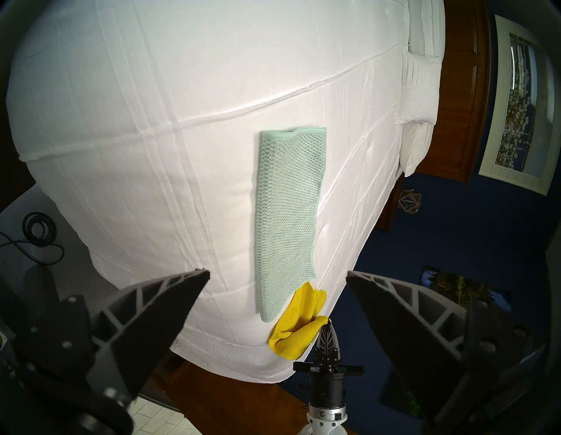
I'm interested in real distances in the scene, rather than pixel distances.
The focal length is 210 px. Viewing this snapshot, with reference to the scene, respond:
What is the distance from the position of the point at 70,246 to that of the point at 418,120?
161.0 cm

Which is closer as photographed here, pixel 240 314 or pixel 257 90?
pixel 257 90

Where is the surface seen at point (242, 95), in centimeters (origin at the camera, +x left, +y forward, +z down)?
(3.2, 18.5, -10.9)

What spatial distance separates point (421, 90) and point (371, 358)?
1.63m

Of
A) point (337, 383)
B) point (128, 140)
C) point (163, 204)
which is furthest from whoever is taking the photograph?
point (337, 383)

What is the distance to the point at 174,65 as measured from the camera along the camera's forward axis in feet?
0.44

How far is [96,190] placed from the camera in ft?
0.60

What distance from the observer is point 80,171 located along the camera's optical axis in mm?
170

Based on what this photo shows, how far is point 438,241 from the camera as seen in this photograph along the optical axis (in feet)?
6.24

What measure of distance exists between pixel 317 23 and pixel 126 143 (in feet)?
0.92

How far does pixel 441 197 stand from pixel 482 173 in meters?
0.45

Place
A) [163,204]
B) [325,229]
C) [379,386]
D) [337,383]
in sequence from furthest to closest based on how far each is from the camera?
[379,386] > [325,229] > [337,383] > [163,204]

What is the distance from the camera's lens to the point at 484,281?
4.878ft

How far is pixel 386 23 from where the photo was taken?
0.57 meters

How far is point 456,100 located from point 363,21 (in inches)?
66.62

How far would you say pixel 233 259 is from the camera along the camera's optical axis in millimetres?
249

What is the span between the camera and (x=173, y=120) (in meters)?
0.15

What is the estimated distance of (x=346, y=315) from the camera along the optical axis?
1.56m

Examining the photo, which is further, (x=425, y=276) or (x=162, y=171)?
(x=425, y=276)

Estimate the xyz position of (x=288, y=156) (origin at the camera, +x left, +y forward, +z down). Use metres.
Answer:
(-0.011, 0.235, -0.066)

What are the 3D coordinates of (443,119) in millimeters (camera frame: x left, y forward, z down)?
(-1401, 1595, -825)

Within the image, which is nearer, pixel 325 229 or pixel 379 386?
pixel 325 229

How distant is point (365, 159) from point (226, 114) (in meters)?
0.63
